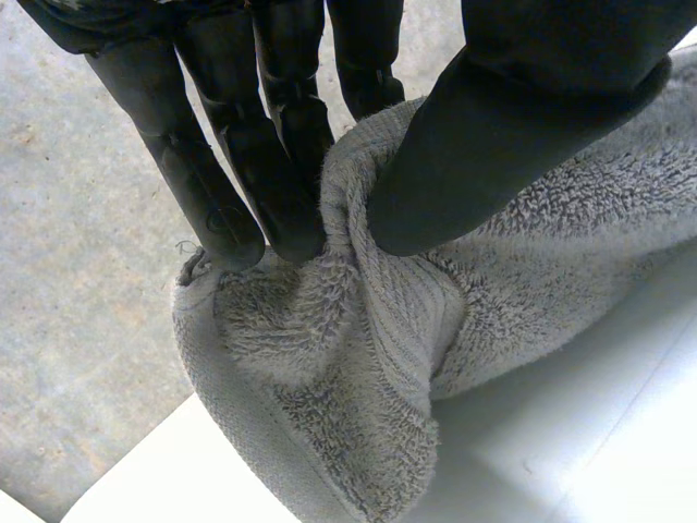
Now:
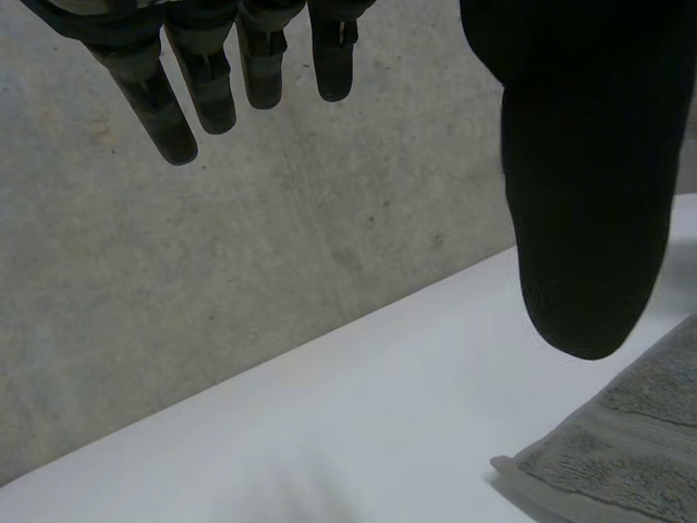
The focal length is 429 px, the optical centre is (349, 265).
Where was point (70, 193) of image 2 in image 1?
[21, 214]
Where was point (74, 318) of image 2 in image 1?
[76, 335]
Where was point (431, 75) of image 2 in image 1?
out of view
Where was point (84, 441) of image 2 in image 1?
[132, 443]
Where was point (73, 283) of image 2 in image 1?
[61, 302]
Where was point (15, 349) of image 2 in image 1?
[32, 381]
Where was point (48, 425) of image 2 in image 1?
[93, 440]
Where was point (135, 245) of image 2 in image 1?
[108, 246]
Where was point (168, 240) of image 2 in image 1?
[138, 231]
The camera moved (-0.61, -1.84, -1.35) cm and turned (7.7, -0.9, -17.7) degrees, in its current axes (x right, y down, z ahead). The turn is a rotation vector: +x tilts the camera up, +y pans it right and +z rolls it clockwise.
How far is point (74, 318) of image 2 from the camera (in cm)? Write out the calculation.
In image 1: (76, 335)
Lens distortion: small
With the camera's turn undone = (76, 335) rotated by (-7.7, 0.9, 17.7) degrees = (63, 307)
Shift in x = 63 - 74 = -11 px
Pixels from centre = 63 - 349 = -286 px
Depth = (focal length * move right - pixels from centre * move ahead) / shift = (429 * (-0.61) - (-286) * (-1.35)) / (-11) = (-261.69 - 386.1) / (-11) = -647.79 / (-11) = 58.9 cm
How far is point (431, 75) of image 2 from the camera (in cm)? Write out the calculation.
In image 1: out of view, so can't triangulate
Depth by eye ~ 78.0 cm
